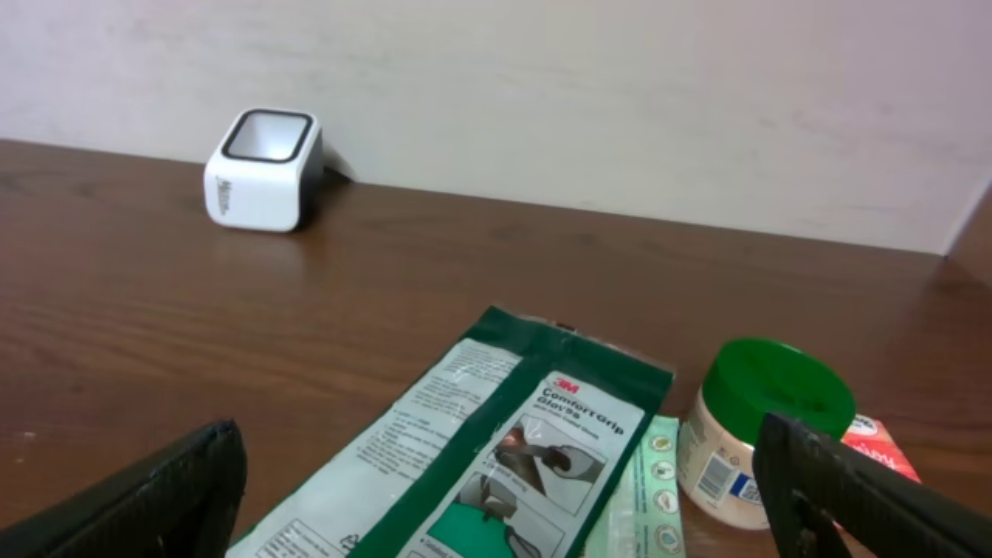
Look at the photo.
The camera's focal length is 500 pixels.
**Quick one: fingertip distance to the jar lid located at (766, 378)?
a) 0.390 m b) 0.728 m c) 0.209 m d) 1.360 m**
c) 0.209 m

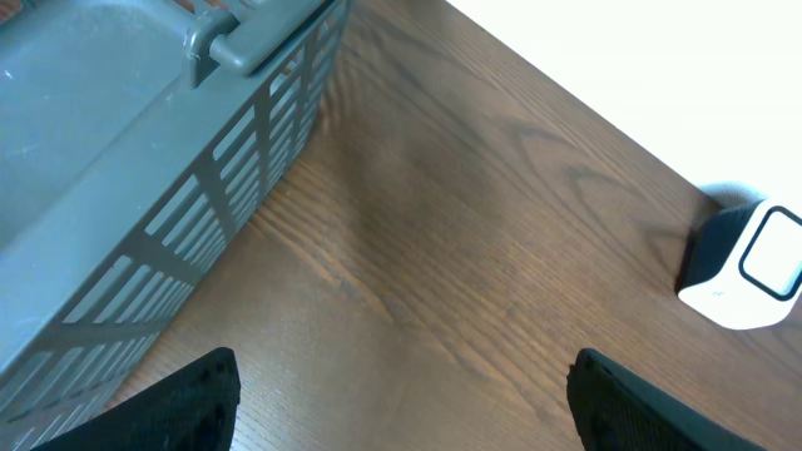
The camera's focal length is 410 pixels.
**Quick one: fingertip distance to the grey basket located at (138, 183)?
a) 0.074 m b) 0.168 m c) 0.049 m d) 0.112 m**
a) 0.074 m

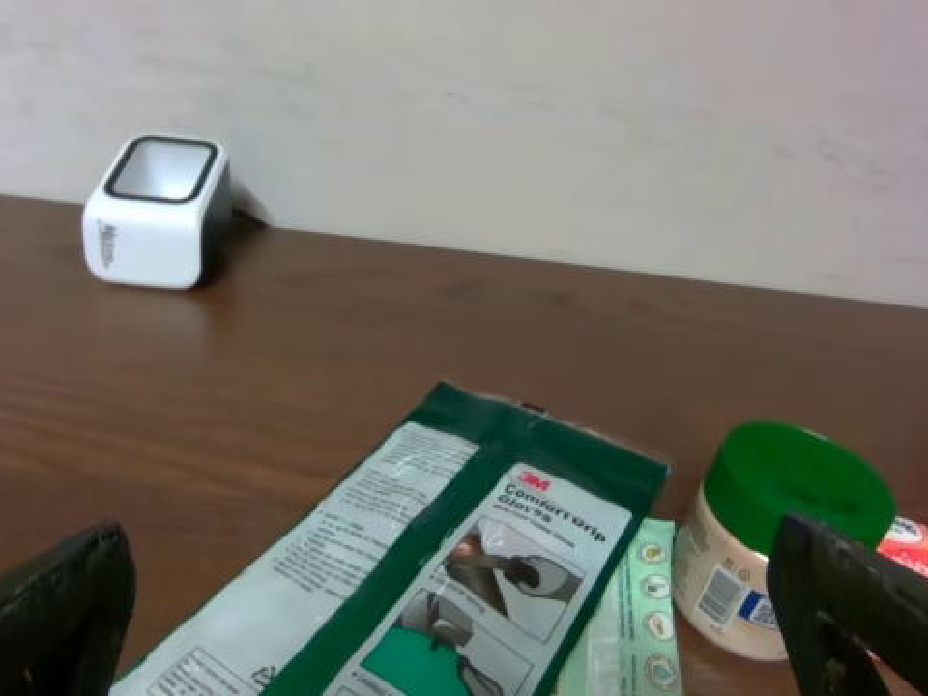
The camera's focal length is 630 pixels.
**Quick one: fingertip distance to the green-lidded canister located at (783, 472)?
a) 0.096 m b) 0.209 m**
b) 0.209 m

